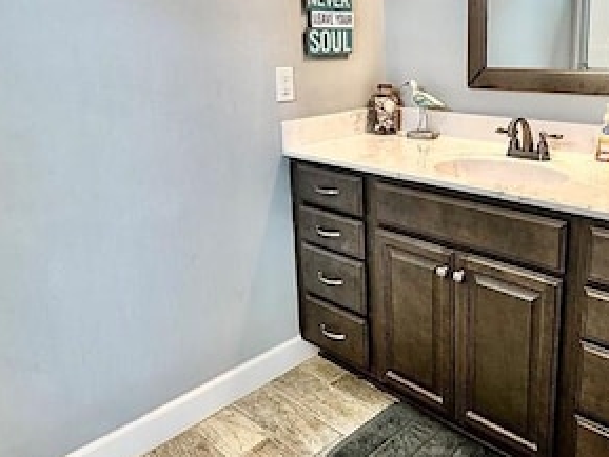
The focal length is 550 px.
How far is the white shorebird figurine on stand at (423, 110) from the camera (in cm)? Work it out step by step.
Edges: (414, 80), (416, 139)
Physical span ≈ 24.0 cm
Apparent span = sqrt((416 - 414)^2 + (139 - 80)^2) = 59 px
Depth = focal length * physical span / apparent span = 550 * 24.0 / 59 = 223.7 cm
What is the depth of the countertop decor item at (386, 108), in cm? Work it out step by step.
Edges: (384, 83), (384, 134)
Physical span ≈ 21.5 cm
Apparent span = 134 - 83 = 51 px
Depth = focal length * physical span / apparent span = 550 * 21.5 / 51 = 231.9 cm
